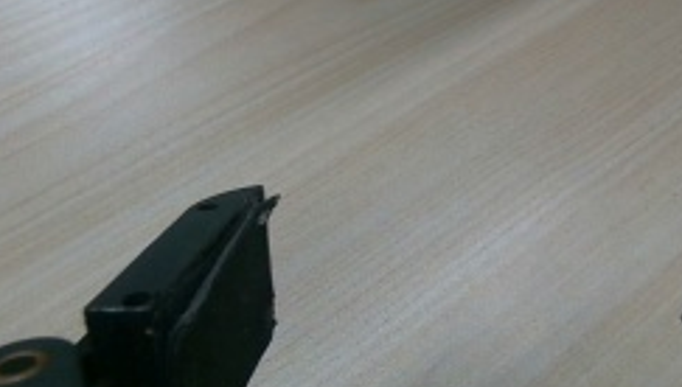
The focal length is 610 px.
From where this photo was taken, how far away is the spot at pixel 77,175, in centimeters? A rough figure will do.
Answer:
18 centimeters
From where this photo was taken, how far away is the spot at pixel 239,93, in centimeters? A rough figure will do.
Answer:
19 centimeters
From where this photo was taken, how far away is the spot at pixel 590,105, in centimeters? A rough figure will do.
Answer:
17 centimeters
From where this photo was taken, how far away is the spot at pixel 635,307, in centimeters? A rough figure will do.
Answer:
13 centimeters
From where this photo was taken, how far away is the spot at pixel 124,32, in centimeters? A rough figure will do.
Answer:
21 centimeters
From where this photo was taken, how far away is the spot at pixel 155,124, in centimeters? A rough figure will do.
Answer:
18 centimeters
